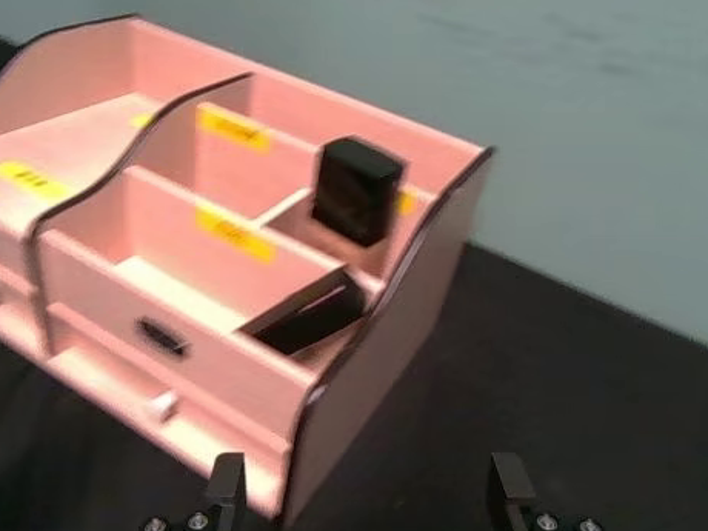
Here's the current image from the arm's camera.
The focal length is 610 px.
the pale-pink box at x=83, y=159 camera depth - 36.9 centimetres.
depth excess of the point at x=511, y=208 over the point at x=188, y=62 - 9.2 centimetres.
measured depth of the point at x=388, y=359 - 32.8 centimetres.
distance the point at x=388, y=359 to the pale-pink box at x=83, y=159 - 22.2 centimetres.
farther from lens, the point at x=280, y=497 or the point at x=376, y=379 - The point at x=376, y=379.
